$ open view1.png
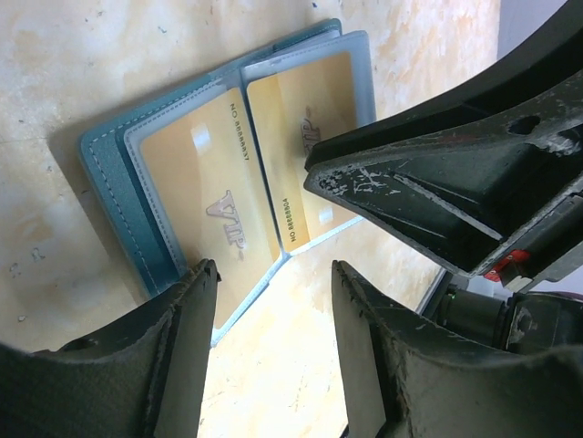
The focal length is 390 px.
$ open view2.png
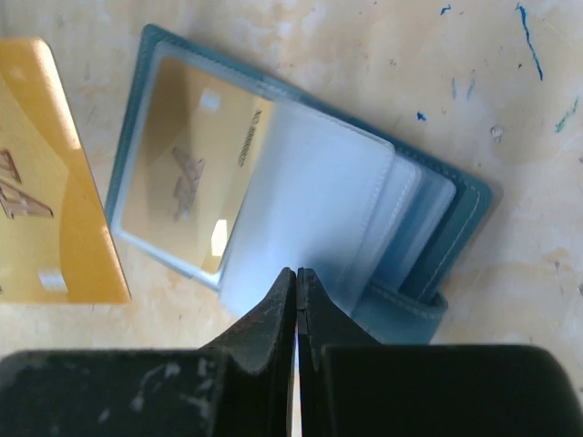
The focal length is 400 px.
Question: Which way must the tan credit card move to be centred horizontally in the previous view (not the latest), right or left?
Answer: right

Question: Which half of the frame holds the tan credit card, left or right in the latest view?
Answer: left

